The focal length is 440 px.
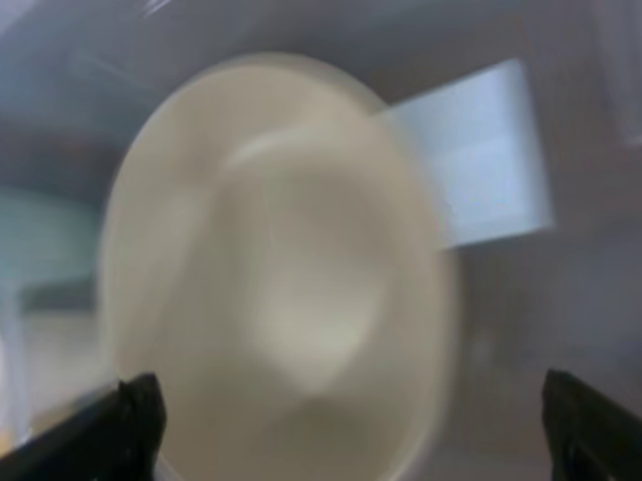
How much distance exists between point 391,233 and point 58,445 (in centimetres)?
16.1

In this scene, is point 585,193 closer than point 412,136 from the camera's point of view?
Yes

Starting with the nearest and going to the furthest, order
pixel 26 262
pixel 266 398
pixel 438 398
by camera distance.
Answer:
pixel 438 398
pixel 266 398
pixel 26 262

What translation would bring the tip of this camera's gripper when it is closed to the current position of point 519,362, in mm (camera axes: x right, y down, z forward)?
(80, 18, 86)

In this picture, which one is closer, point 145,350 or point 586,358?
point 586,358

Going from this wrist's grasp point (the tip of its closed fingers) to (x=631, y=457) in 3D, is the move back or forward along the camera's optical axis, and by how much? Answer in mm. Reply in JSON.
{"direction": "back", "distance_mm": 34}

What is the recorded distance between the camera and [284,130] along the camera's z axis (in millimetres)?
221

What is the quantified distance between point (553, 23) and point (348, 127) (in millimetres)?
97

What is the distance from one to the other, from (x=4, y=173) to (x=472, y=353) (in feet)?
1.486

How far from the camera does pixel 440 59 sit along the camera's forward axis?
19.7cm

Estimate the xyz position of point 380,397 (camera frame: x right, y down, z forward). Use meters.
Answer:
(0.027, 0.072, 0.198)

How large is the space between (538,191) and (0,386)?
12.58 inches

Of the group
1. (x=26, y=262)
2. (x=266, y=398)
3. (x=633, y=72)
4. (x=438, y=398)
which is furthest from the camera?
(x=26, y=262)

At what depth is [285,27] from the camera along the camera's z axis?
0.802 feet

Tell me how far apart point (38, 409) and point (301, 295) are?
215 millimetres

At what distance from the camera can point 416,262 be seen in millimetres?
199

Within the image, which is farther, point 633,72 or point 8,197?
point 8,197

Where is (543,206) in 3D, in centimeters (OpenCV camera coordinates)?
(9.2, -1.4, 17.5)

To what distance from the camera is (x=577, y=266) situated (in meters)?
0.169

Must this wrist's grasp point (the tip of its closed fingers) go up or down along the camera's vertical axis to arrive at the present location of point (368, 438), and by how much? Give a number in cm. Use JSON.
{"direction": "down", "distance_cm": 5.3}

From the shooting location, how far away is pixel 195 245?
24.4 centimetres

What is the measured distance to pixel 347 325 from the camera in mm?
214

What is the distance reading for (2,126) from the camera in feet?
1.408

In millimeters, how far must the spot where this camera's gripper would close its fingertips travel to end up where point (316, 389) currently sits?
127

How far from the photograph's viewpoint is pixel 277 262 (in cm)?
23.5

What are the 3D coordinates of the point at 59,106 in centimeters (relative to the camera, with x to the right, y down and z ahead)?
(-22.0, -11.4, 37.5)

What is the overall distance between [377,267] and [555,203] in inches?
3.24
